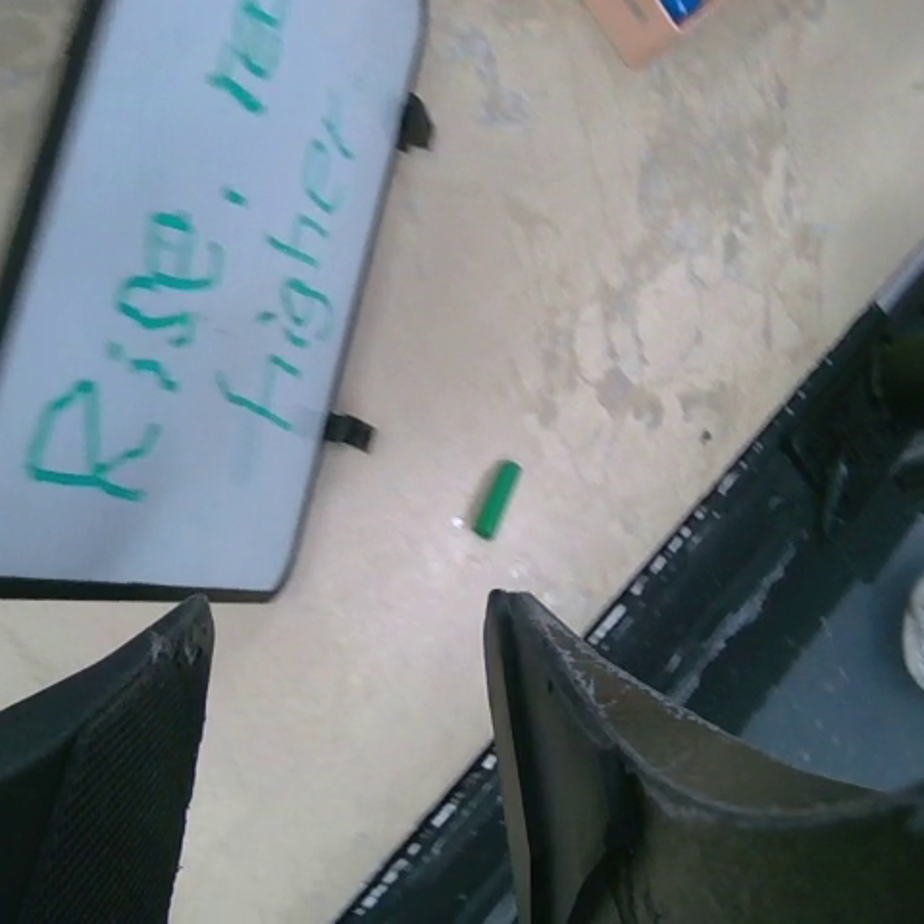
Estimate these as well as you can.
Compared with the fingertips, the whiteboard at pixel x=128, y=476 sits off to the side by 7.4 cm to the left.
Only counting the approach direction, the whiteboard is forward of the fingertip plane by 7.9 cm.
